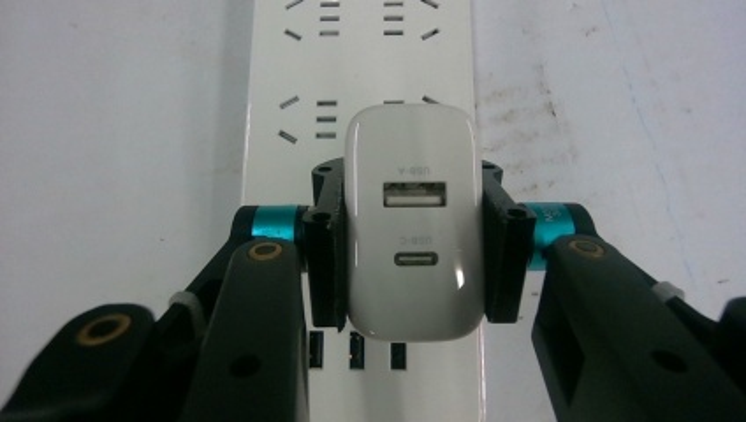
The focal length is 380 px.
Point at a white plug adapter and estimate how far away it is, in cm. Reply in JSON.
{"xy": [412, 162], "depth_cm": 9.3}
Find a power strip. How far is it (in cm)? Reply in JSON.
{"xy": [351, 55], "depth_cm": 14.8}
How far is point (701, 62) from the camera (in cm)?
17.6
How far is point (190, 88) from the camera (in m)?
0.18
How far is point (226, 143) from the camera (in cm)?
17.4
